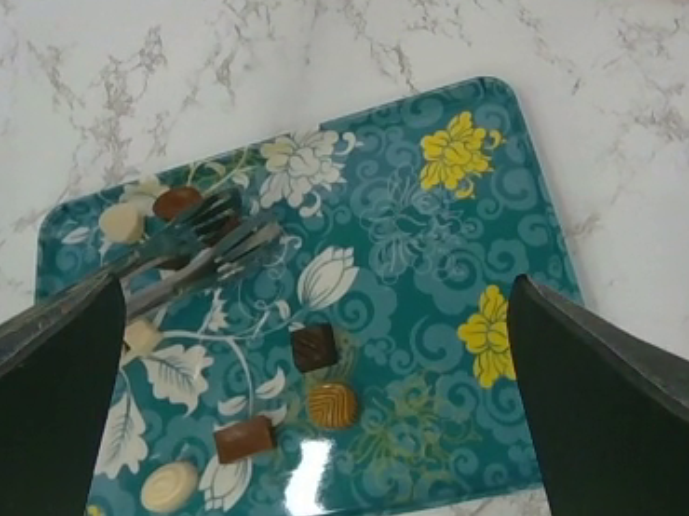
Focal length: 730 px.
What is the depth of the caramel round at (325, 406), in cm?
44.1
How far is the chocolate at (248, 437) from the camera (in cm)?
47.0
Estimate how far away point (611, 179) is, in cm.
46.0
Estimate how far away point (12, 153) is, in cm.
64.1
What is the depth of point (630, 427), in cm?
9.1
